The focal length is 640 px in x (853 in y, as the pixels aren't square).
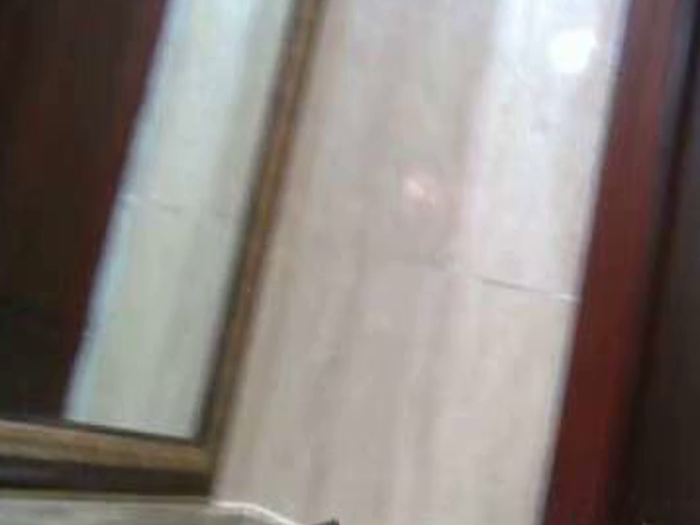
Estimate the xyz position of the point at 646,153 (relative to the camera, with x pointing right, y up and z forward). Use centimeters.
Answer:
(33.2, 9.4, 68.8)

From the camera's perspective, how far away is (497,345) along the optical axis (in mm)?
756

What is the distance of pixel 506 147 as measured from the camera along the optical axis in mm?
808

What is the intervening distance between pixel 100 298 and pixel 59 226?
1.225 ft

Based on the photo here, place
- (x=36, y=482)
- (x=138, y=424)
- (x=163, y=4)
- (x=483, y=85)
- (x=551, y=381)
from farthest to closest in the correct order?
(x=163, y=4)
(x=138, y=424)
(x=483, y=85)
(x=551, y=381)
(x=36, y=482)

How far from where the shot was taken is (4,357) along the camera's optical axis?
1391 mm

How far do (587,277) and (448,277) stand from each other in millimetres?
184

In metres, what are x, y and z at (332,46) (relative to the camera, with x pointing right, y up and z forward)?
(-0.020, 0.226, 0.938)

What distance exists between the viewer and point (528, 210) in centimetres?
77.5

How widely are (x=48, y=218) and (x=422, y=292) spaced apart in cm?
90.2

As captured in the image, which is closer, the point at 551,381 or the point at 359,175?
the point at 551,381

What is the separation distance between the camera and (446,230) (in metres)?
0.82

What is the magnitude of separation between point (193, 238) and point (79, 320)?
206 millimetres

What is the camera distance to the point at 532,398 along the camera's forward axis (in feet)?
2.36

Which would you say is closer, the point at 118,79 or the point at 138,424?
the point at 138,424

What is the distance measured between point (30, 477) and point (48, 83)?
1038 millimetres

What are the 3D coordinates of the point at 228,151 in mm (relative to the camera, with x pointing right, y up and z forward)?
(-177, 123, 1029)

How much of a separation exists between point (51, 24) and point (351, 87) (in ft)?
2.86

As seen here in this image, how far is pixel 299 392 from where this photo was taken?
34.61 inches

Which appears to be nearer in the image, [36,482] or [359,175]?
[36,482]

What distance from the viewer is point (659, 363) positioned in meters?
0.74

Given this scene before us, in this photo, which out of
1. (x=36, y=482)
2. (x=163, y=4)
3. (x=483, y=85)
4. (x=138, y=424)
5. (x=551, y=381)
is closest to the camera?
(x=36, y=482)

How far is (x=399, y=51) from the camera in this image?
3.015ft
